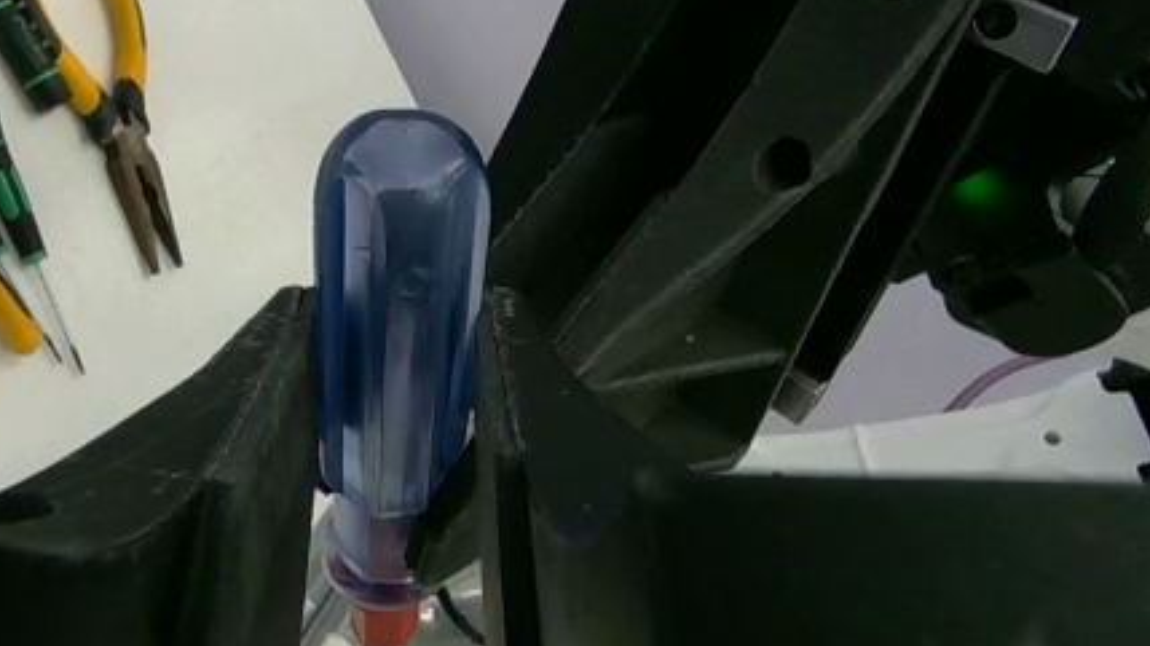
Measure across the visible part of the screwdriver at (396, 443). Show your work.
Actual span ≈ 1.9 cm
Opposite edges: (323, 443), (465, 443)
Apparent span = 465 − 323 = 142 px
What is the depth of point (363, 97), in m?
0.710
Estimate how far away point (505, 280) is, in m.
0.165
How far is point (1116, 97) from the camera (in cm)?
23.2
